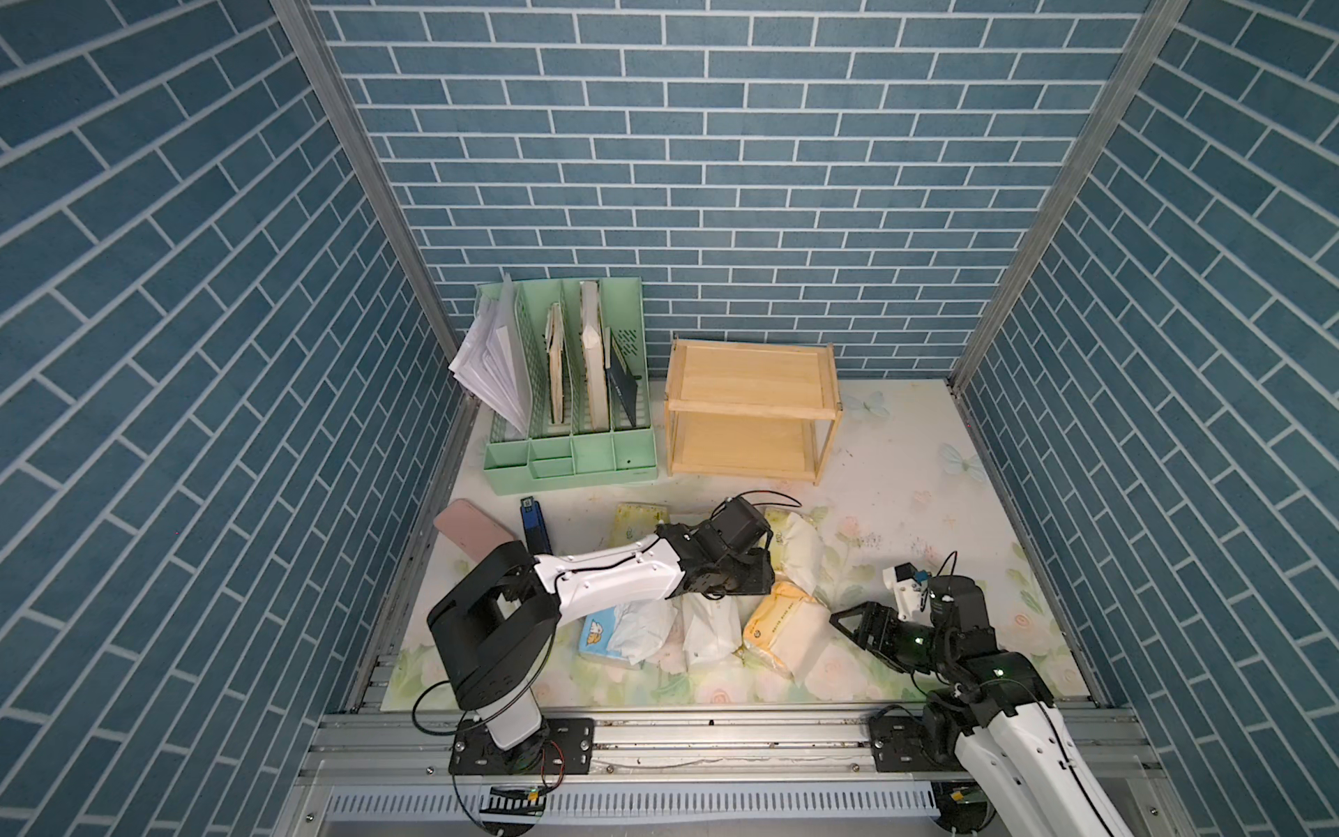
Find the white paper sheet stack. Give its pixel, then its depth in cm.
(494, 359), 90.3 cm
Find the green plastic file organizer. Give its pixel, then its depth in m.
(591, 408), 1.060 m
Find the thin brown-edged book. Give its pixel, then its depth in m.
(556, 325), 1.031 m
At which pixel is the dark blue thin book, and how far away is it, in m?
(624, 386), 1.044 m
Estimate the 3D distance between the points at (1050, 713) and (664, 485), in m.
0.698
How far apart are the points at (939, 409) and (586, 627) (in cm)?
91.1
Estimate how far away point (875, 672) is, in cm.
82.7
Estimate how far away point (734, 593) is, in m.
0.765
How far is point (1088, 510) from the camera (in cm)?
87.4
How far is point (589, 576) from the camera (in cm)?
50.9
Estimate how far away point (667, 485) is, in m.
1.058
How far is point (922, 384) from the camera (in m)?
1.255
